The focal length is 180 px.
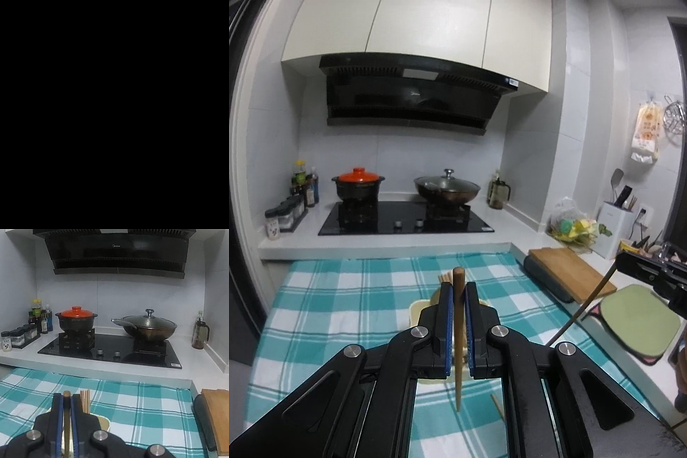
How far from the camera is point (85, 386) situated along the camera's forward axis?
75.3 cm

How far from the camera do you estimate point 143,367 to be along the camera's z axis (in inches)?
33.26

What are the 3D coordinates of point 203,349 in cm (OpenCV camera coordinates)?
(60.3, 3.5, 112.7)

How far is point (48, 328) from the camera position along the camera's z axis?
127.9 centimetres

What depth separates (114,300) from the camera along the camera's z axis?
126.9 centimetres

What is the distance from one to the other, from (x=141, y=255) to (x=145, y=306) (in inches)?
14.16

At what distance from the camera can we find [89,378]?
0.810m

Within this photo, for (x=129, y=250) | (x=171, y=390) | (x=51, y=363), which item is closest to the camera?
(x=171, y=390)

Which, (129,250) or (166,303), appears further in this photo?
(166,303)

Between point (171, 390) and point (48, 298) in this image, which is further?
point (48, 298)

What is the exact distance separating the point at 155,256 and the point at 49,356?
842 millimetres

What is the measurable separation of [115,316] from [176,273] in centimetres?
52.5

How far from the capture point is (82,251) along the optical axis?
1020 mm

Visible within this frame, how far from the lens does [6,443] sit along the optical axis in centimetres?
40.3

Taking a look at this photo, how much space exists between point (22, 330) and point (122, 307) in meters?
0.685

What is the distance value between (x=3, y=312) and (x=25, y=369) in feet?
1.247

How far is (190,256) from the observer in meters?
1.107

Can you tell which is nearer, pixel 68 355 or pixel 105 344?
pixel 68 355

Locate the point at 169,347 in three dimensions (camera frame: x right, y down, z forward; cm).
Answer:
(34.9, 2.1, 111.2)

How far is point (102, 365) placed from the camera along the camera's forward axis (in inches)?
33.00

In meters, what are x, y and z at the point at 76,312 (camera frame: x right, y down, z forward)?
(-0.208, -0.176, 1.014)

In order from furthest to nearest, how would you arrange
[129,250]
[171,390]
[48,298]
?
[48,298]
[129,250]
[171,390]

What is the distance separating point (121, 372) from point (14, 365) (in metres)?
0.539
